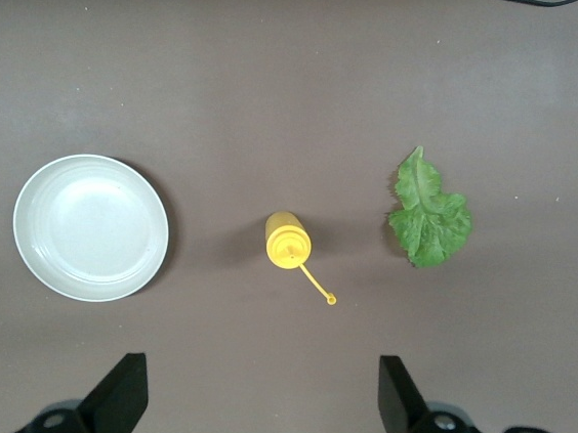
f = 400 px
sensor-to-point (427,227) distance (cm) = 56.0
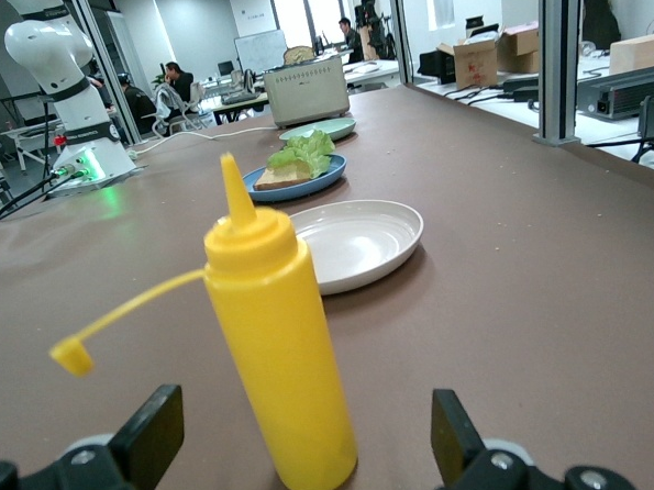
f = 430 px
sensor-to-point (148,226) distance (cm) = 71.5
